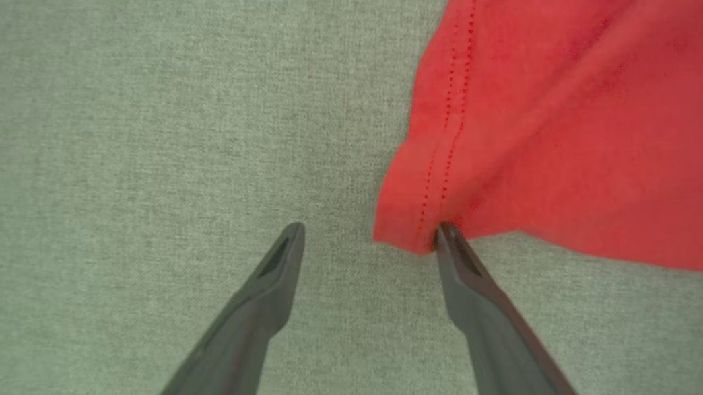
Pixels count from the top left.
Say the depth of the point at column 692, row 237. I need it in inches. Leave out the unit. 4.0
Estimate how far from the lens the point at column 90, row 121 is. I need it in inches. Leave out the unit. 4.9
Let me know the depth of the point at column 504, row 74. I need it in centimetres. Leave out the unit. 10.6
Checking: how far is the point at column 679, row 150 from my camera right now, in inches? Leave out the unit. 3.9
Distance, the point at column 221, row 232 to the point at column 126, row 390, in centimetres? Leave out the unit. 7.3
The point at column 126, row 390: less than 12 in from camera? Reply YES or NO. YES
